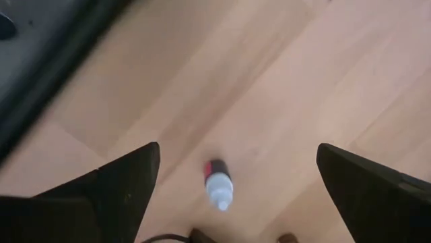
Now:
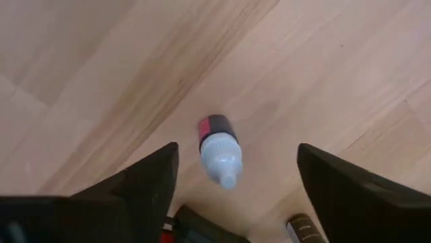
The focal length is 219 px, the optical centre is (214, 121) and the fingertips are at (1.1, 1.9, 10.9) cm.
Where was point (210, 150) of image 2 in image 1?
[213, 186]
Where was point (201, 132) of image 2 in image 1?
[206, 172]
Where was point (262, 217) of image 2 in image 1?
[258, 236]
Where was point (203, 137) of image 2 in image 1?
[207, 175]
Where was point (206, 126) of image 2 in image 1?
[209, 168]
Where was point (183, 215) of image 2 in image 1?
[195, 236]
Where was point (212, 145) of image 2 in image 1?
[214, 182]
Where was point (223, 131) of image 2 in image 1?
[220, 171]
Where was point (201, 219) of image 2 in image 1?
[207, 237]
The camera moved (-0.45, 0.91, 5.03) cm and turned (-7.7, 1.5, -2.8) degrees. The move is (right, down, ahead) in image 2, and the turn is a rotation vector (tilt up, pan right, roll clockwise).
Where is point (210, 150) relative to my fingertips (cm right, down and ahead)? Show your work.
Same point in image 1: (213, 186)
Lens distortion: small
With the camera's turn undone = (213, 186) rotated by (7.7, -1.5, 2.8) degrees = (205, 155)
Parallax in x = 205 - 210 = -5 px, too small to triangulate
Depth ~ 9.1 cm
Right of the camera = (x - centre x) * depth / focal length = (210 - 214) * 9.1 / 219 = -0.2 cm
Down from the camera = (y - centre y) * depth / focal length = (150 - 121) * 9.1 / 219 = 1.2 cm
From the fingertips = (right, down, depth) - fingertips = (-0.2, 1.2, 9.1) - (1.1, 1.9, 10.9) = (-1.3, -0.7, -1.8) cm
Between the fingers? maybe
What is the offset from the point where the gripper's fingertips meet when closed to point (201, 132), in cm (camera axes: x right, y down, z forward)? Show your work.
Same point in image 1: (206, 172)
Lens distortion: small
With the camera's turn undone = (206, 172) rotated by (7.7, -1.5, 2.8) degrees = (199, 141)
Parallax in y = 141 - 132 = 9 px, too small to triangulate
Depth ~ 10.4 cm
Right of the camera = (x - centre x) * depth / focal length = (201 - 214) * 10.4 / 219 = -0.6 cm
Down from the camera = (y - centre y) * depth / focal length = (132 - 121) * 10.4 / 219 = 0.5 cm
From the fingertips = (right, down, depth) - fingertips = (-0.6, 0.5, 10.4) - (1.1, 1.9, 10.9) = (-1.7, -1.4, -0.5) cm
Between the fingers? maybe
